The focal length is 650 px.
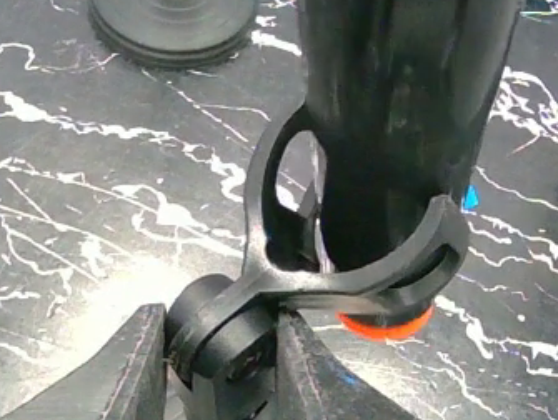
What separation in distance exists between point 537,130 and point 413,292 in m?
0.338

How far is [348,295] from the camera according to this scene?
13.1cm

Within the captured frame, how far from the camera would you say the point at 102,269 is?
335 mm

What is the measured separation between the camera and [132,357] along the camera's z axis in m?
0.107

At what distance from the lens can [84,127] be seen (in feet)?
1.228

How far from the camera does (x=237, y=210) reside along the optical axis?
1.203 feet

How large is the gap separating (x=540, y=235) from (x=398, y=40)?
1.080ft

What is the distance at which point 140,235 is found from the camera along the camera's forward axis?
0.348 m

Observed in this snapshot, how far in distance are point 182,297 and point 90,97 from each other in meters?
0.279

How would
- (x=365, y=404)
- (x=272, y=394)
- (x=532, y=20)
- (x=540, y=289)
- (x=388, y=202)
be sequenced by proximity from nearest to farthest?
(x=365, y=404) → (x=388, y=202) → (x=272, y=394) → (x=540, y=289) → (x=532, y=20)

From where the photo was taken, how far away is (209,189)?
1.214 ft

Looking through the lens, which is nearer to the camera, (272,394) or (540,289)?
(272,394)

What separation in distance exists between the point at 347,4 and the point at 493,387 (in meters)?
0.292

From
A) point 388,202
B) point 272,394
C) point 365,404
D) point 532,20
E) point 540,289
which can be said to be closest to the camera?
point 365,404

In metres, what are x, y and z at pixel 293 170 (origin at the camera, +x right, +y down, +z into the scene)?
(0.008, -0.023, 0.387)

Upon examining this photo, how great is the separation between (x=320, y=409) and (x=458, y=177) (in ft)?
0.207

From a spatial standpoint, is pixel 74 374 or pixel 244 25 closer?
pixel 74 374

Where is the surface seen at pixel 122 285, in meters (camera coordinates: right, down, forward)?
(-0.081, 0.039, 0.332)

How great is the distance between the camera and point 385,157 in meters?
0.123

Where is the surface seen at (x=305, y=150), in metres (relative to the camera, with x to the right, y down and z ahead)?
(0.015, -0.035, 0.397)

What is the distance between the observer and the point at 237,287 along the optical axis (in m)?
0.133

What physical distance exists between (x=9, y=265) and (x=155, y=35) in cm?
16.6

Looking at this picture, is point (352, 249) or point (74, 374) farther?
point (352, 249)
